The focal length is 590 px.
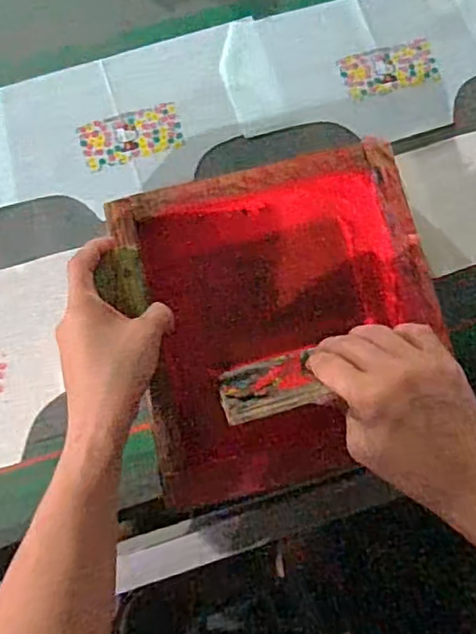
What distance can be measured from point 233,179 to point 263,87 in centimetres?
14.0

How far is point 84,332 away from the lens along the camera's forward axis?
41.4 cm

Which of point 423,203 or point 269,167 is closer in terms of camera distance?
point 269,167

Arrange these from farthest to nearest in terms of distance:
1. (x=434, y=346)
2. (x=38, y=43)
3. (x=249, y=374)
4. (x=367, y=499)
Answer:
(x=38, y=43), (x=367, y=499), (x=249, y=374), (x=434, y=346)

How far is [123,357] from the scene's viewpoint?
0.406 metres

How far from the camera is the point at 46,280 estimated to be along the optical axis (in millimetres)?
538

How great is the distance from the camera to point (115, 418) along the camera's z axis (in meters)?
0.396

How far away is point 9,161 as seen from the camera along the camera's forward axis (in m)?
0.551

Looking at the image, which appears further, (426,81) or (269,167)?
(426,81)

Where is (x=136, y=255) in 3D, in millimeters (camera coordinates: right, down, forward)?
(-81, -50, 463)

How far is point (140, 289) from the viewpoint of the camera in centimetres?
46.7

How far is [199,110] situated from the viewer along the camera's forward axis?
564 mm

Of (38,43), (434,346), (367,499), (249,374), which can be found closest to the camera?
(434,346)

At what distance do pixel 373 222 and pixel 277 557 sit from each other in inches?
11.72

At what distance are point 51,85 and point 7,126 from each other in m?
0.062

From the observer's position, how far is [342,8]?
578 mm

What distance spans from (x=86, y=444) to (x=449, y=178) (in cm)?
41.3

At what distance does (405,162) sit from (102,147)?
301 millimetres

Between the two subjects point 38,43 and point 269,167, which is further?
point 38,43

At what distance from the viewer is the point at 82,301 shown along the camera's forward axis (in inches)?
16.88

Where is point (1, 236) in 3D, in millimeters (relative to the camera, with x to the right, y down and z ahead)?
(-227, -78, 551)

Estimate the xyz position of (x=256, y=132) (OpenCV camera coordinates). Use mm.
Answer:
(18, -184, 567)

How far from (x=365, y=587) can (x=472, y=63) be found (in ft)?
1.629
